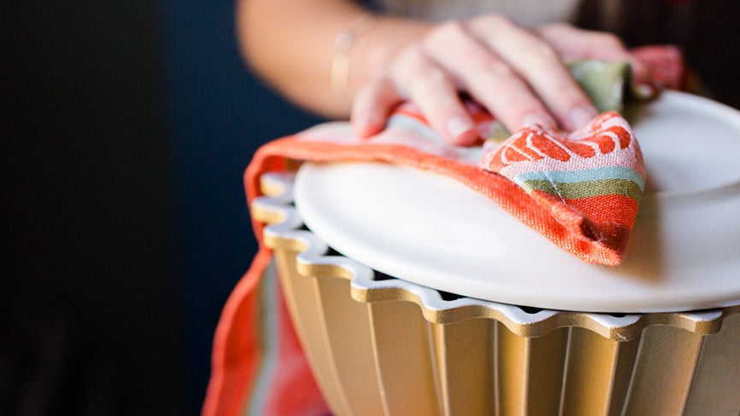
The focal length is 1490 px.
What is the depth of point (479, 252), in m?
0.56
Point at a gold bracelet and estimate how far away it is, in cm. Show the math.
Position in the image: (346, 52)
Edges: (333, 92), (364, 12)
Span in pixels = √((364 − 333)² + (92 − 12)²) = 86 px
True span ≈ 4.5 cm
Depth = focal length × true span / span in pixels = 1490 × 4.5 / 86 = 78.0 cm
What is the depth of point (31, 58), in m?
0.89
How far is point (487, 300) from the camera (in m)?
0.55
